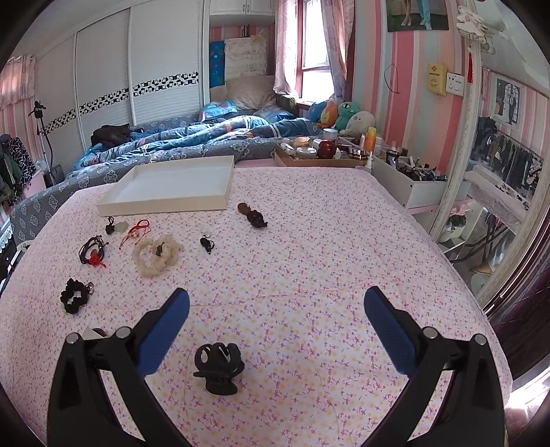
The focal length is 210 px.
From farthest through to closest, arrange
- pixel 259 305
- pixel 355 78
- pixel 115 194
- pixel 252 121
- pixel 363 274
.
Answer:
pixel 252 121 → pixel 355 78 → pixel 115 194 → pixel 363 274 → pixel 259 305

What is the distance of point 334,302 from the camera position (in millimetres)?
252

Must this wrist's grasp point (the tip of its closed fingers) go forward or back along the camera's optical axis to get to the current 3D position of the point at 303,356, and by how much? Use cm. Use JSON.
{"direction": "forward", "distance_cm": 6.5}

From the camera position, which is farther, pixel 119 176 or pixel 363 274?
pixel 119 176

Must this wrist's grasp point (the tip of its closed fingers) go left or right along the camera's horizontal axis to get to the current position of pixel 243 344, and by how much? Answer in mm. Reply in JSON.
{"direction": "left", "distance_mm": 36}

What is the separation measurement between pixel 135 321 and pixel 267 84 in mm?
2704

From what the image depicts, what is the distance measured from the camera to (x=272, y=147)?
890 mm

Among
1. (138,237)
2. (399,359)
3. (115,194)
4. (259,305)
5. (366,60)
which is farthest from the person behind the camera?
(366,60)

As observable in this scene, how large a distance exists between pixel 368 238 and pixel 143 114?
2.912m

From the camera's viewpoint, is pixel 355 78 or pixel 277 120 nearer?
pixel 355 78

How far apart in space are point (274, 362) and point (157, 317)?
0.526 ft

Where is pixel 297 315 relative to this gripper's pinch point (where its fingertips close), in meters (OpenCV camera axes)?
(0.025, 0.070, 0.107)

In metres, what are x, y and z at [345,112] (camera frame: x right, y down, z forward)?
(0.422, -0.689, 1.106)

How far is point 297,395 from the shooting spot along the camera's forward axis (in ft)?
0.521

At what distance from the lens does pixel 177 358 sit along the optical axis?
0.181m

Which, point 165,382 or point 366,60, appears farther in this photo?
point 366,60

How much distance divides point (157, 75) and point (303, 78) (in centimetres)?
180.7

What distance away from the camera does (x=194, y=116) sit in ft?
7.064

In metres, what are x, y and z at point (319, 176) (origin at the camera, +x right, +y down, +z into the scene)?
(0.115, -0.131, 0.541)

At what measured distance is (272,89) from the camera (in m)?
2.176

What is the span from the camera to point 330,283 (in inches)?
10.88

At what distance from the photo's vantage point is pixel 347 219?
1.306ft

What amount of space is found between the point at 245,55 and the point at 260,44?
249 mm

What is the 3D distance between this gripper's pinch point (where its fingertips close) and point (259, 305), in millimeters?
136

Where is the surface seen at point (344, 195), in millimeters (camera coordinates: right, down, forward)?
(163, -73, 480)

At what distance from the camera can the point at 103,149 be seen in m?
1.551

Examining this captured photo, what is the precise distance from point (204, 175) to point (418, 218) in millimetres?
883
